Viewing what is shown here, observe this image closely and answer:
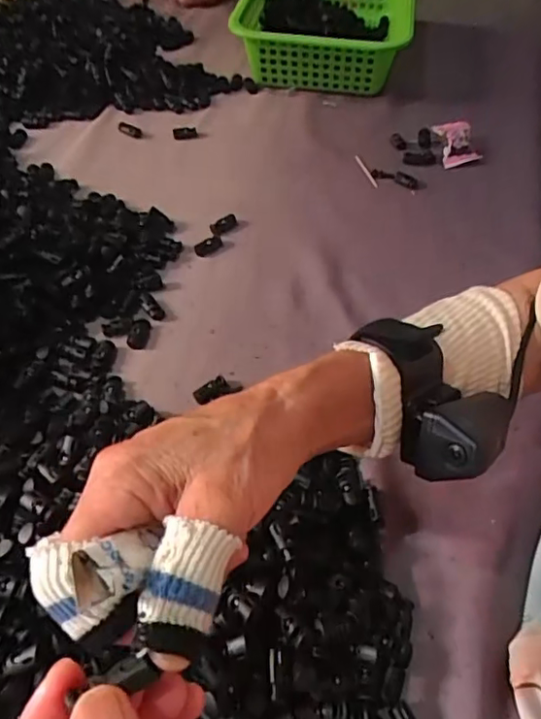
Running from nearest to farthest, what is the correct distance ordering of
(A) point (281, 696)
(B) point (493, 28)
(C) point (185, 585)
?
(C) point (185, 585), (A) point (281, 696), (B) point (493, 28)

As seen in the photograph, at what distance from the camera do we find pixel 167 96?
2.341 feet

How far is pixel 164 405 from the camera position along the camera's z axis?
1.481 ft

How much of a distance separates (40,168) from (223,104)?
242mm

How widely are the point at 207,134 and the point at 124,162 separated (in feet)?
0.35

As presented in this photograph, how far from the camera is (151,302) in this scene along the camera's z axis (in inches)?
20.04

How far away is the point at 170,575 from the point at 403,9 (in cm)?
93.4

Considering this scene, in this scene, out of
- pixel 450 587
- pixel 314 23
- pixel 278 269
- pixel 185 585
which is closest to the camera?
pixel 185 585

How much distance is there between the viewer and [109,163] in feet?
2.10

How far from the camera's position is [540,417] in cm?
41.4

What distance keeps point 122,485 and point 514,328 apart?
0.782 ft

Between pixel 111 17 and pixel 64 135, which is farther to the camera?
pixel 111 17

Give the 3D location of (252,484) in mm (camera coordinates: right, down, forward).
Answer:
(-7, 46, 209)

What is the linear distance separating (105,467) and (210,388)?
242 millimetres

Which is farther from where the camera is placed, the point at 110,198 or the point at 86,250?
the point at 110,198

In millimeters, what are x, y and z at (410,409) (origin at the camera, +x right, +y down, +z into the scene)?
(70, 25, 284)

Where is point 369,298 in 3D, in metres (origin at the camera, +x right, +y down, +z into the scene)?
(0.092, -0.057, 0.526)

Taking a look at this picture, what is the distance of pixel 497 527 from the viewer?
14.89 inches

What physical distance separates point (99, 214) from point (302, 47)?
32.5 centimetres

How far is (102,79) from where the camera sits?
0.71 m

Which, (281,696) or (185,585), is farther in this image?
(281,696)

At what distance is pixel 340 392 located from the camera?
0.26 m

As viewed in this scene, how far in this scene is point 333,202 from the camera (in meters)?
0.61
